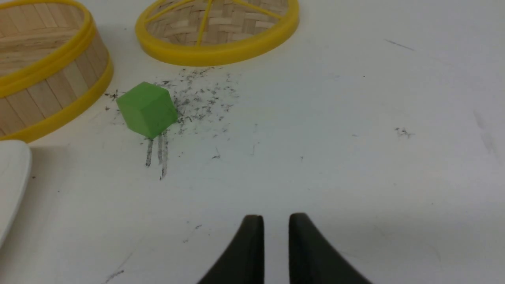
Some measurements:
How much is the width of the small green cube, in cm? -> roughly 5.0 cm
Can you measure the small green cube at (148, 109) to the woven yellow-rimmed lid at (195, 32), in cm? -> roughly 15.4 cm
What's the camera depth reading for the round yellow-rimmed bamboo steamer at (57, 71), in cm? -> roughly 33.9 cm
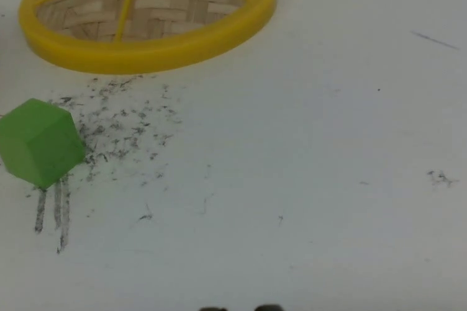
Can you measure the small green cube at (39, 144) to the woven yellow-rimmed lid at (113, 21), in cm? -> roughly 15.4 cm
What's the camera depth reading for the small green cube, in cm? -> roughly 32.0 cm
